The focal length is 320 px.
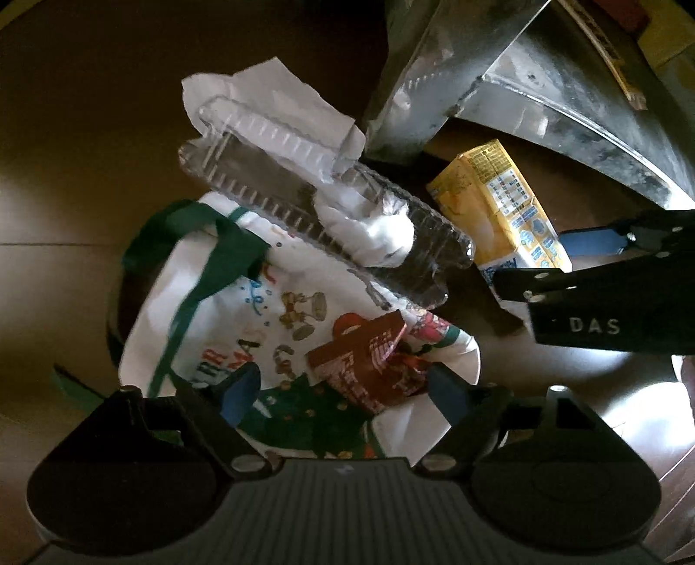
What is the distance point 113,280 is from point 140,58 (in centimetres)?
18.6

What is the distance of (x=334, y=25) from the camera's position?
20.8 centimetres

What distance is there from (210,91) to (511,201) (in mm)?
195

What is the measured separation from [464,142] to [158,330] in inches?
9.31

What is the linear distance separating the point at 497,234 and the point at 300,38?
209 mm

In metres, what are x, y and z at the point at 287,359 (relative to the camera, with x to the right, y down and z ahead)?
(-0.032, 0.039, 0.175)

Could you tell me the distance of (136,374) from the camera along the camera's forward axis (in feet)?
0.454

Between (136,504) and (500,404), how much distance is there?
93 millimetres

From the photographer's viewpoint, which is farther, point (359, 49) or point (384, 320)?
point (359, 49)

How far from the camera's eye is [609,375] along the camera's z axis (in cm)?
23.0

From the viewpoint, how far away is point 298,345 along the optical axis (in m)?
0.177

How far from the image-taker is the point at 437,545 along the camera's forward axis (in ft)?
0.122

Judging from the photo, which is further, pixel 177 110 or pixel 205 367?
pixel 177 110

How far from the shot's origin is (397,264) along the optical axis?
0.555 ft

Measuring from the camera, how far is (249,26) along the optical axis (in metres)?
0.194

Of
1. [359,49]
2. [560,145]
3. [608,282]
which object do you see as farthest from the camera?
[359,49]

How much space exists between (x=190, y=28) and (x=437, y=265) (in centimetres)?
27.5

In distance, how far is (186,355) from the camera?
0.150 metres

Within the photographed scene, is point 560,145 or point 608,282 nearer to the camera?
point 608,282

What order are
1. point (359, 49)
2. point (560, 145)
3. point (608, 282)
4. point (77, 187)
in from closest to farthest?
point (608, 282) < point (560, 145) < point (77, 187) < point (359, 49)

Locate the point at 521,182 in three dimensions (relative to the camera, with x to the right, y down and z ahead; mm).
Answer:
(109, -65, 172)

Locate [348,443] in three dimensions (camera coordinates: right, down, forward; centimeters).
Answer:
(0.2, 8.3, 16.0)

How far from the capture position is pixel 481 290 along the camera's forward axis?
205mm
